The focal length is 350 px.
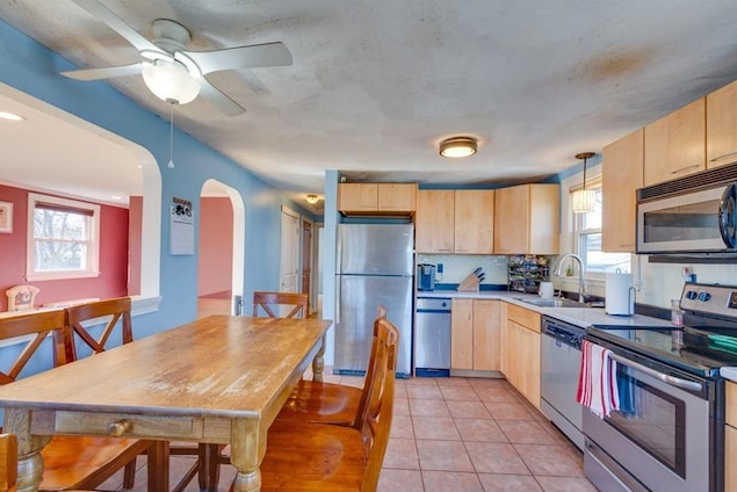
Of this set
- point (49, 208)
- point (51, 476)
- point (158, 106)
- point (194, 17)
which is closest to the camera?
point (51, 476)

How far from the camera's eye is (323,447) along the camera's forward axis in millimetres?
1298

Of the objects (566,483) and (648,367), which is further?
(566,483)

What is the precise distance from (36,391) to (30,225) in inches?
239

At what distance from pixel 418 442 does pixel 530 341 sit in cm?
123

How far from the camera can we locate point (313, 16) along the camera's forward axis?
4.38ft

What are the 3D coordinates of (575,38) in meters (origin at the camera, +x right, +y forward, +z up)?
(0.86, 1.44, 0.86)

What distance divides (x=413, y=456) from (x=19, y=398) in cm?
195

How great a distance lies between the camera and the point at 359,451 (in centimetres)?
128

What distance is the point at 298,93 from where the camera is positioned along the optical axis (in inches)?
77.5

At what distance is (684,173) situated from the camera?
1.77 meters

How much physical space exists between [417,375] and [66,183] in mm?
5625

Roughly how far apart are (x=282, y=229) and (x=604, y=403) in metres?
4.62

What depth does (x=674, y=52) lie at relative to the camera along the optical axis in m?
1.54

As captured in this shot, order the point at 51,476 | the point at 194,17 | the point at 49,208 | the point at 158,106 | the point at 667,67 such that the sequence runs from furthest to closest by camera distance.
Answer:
the point at 49,208 → the point at 158,106 → the point at 667,67 → the point at 194,17 → the point at 51,476

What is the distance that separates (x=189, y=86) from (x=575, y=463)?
289cm

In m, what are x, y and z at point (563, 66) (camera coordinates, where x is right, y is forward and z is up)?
(0.93, 1.66, 0.86)

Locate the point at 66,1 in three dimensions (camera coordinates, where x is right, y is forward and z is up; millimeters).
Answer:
(-1121, 1283, 907)

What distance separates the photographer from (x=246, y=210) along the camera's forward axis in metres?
3.88

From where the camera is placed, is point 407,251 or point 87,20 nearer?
point 87,20

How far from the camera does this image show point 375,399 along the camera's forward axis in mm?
1342

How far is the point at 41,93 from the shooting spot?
158 centimetres

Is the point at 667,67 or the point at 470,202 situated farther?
the point at 470,202
